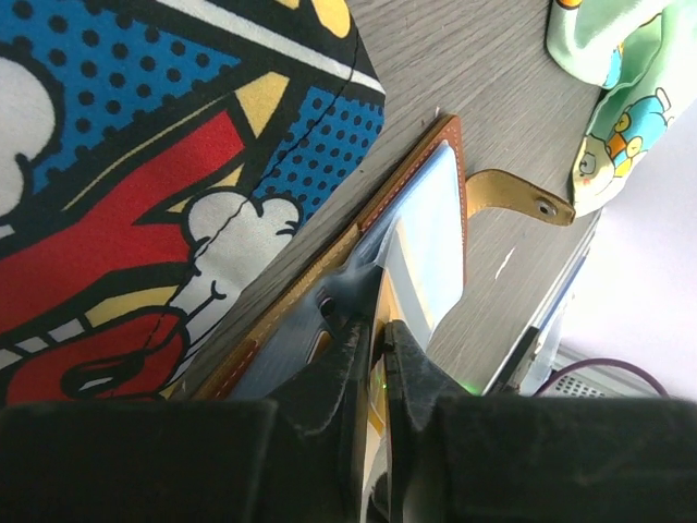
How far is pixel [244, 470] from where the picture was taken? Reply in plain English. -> Roughly 1.3 inches from the viewpoint.
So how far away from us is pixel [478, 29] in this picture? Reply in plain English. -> 6.2 inches, roughly.
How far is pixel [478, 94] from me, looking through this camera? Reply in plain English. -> It's roughly 6.9 inches from the lens.
